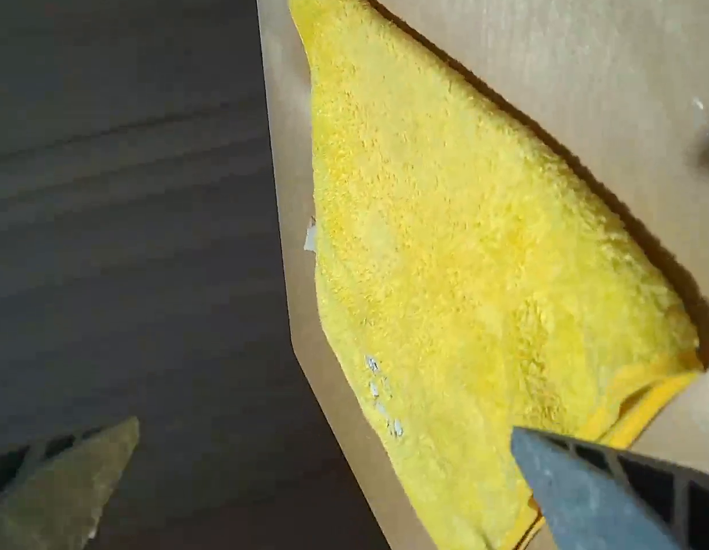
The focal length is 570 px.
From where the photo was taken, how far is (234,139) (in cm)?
116.3

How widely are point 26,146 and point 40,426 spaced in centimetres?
89.4

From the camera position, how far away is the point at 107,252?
3.974 feet

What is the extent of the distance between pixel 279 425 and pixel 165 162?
3.803ft

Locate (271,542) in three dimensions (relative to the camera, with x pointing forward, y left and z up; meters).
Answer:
(2.214, 0.331, -1.091)

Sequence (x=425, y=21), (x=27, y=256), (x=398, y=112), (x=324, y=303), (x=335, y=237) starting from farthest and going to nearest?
(x=27, y=256), (x=324, y=303), (x=335, y=237), (x=398, y=112), (x=425, y=21)

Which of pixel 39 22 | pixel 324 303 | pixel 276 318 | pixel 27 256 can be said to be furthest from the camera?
pixel 276 318

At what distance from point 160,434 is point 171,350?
1.345ft

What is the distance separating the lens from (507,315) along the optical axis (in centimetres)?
24.4

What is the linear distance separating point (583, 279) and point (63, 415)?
163.9cm

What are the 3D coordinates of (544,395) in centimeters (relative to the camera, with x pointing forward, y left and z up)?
(23.0, -7.9, -5.0)

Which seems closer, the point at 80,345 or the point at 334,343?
the point at 334,343

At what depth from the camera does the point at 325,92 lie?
0.36 metres

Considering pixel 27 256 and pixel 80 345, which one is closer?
pixel 27 256

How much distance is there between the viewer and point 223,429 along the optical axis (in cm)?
186.2

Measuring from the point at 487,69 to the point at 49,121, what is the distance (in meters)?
0.99

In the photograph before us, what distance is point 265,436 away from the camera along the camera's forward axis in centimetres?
200.6

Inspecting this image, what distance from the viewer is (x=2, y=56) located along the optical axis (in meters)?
0.86

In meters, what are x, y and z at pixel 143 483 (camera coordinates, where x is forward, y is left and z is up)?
(1.895, 0.741, -0.738)

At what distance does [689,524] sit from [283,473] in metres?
2.34

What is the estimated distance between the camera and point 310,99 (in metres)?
0.42

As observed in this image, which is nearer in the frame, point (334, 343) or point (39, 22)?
point (334, 343)

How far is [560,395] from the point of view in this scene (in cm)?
22.2
